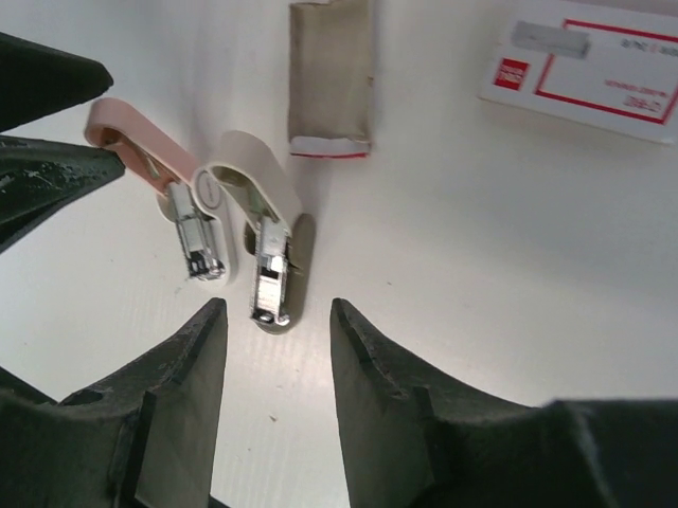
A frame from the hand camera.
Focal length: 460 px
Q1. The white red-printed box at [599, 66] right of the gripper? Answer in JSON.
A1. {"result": true}

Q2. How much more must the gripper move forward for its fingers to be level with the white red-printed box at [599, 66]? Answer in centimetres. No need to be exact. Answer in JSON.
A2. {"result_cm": 7}

